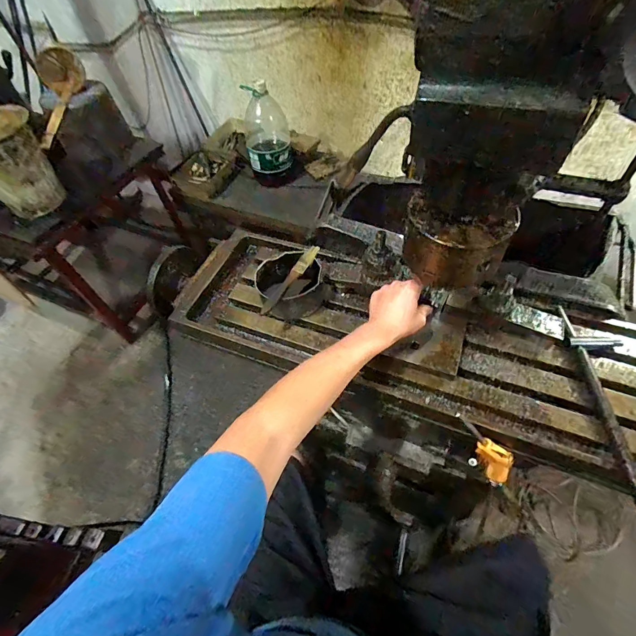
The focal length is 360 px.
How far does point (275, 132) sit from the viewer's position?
1.45m

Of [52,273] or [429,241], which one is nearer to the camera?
[429,241]

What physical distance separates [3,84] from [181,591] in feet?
6.42

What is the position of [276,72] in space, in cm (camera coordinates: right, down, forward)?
(-18.8, -110.8, 161.7)

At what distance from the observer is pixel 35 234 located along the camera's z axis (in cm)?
128.2

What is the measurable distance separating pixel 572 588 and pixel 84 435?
187.7 cm

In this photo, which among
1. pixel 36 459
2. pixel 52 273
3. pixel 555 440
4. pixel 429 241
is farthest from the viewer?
pixel 52 273

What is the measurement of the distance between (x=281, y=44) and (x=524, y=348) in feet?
5.29

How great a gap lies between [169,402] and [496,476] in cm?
137.6

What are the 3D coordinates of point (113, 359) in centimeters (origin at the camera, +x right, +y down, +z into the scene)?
(-97.0, 19.7, 169.9)

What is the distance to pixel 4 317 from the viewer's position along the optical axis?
179.7 cm

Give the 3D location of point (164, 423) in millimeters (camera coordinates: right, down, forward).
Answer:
(-660, 454, 1536)

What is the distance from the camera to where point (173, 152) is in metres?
2.12

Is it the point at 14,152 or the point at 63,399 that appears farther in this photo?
the point at 63,399

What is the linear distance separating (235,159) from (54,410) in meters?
1.38

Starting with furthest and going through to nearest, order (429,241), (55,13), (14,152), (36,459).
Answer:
1. (55,13)
2. (36,459)
3. (14,152)
4. (429,241)

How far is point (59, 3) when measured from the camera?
5.394 ft

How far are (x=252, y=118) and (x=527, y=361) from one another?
1308mm

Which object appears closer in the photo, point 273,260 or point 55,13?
point 273,260

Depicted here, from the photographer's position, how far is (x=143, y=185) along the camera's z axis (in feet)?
7.59

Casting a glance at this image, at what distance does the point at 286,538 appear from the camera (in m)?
0.61

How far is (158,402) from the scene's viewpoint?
5.165 ft

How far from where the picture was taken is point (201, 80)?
1.84m
